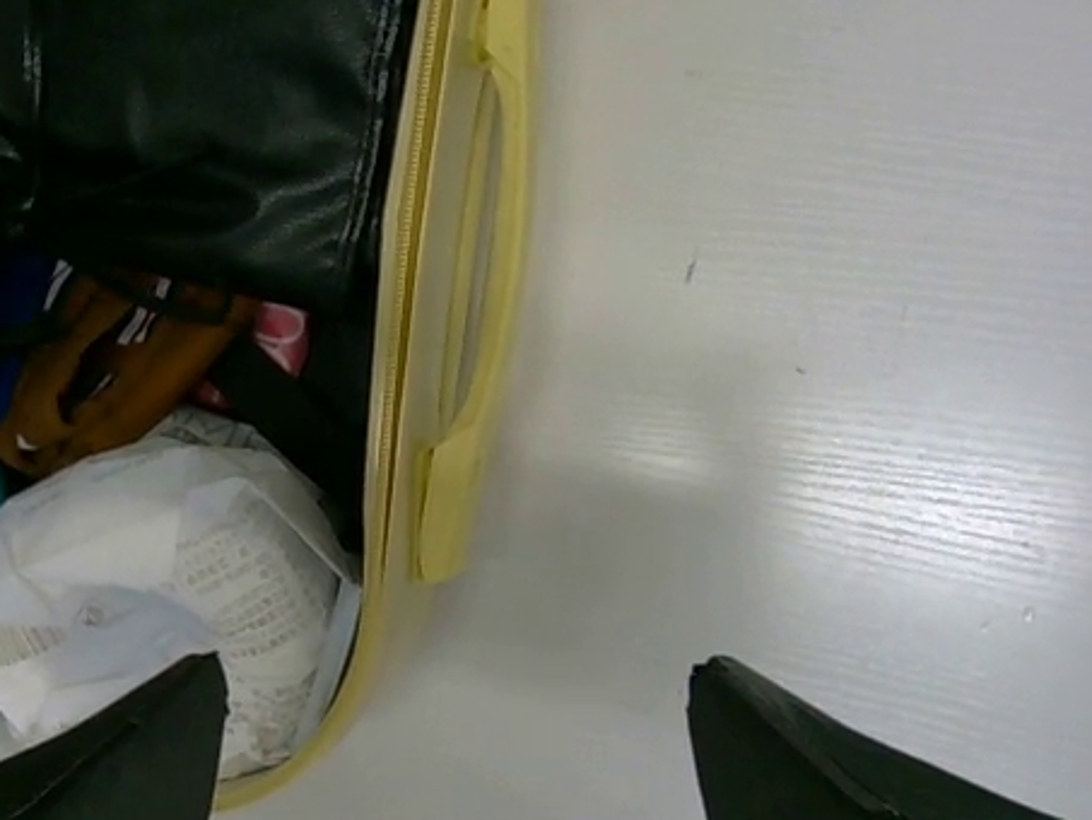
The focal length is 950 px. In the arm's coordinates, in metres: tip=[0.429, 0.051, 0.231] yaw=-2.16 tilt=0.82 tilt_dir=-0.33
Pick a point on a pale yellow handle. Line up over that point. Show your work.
Pale yellow handle: pixel (507, 30)
Where the gripper would land: (622, 550)
Gap right in the picture ≈ -0.027 m
Gap up in the picture ≈ 0.168 m
Picture right, in the arm's axes = (cos(yaw), sin(yaw)) = (cos(-2.16), sin(-2.16)) = (-0.556, -0.831)
Picture up, in the arm's axes = (-sin(yaw), cos(yaw)) = (0.831, -0.556)
Move = gap right × picture right + gap up × picture up = -0.027 × (-0.556, -0.831) + 0.168 × (0.831, -0.556) = (0.155, -0.071) m
Goal = tip + move = (0.429, 0.051) + (0.155, -0.071) = (0.584, -0.020) m
Distance to move = √(0.155² + (-0.071)²) = 0.170 m
Lined up before moving (within 0.02 m)? 0.170 ≥ 0.02, so no
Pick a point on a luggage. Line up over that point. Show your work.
Luggage: pixel (350, 186)
Where the gripper would land: (622, 550)
Gap right in the picture ≈ -0.076 m
Gap up in the picture ≈ 0.123 m
Picture right, in the arm's axes = (cos(yaw), sin(yaw)) = (cos(-2.16), sin(-2.16)) = (-0.556, -0.831)
Picture up, in the arm's axes = (-sin(yaw), cos(yaw)) = (0.831, -0.556)
Move = gap right × picture right + gap up × picture up = -0.076 × (-0.556, -0.831) + 0.123 × (0.831, -0.556) = (0.144, -0.005) m
Goal = tip + move = (0.429, 0.051) + (0.144, -0.005) = (0.573, 0.046) m
Distance to move = √(0.144² + (-0.005)²) = 0.144 m
Lined up before moving (within 0.02 m)? 0.144 ≥ 0.02, so no
